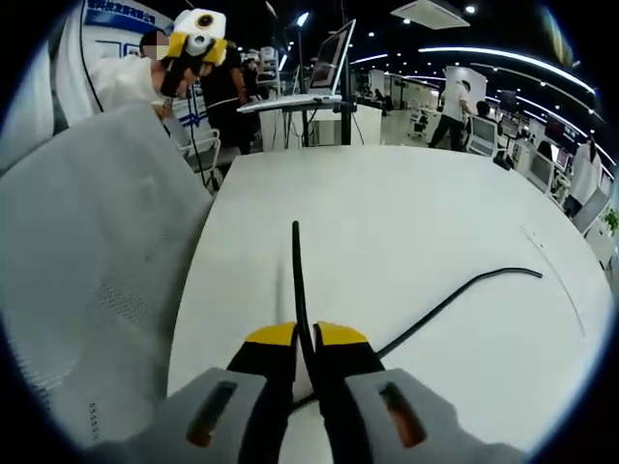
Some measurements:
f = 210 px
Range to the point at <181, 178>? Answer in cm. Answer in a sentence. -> The picture puts the point at <181, 178> at a depth of 27.3 centimetres.
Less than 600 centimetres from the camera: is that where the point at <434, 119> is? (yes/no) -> yes
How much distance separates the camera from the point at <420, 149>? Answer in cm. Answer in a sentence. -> In camera coordinates, the point at <420, 149> has a depth of 55.9 centimetres.
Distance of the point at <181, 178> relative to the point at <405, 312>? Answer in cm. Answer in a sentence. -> In the real scene, the point at <405, 312> and the point at <181, 178> are separated by 35.3 centimetres, point to point.
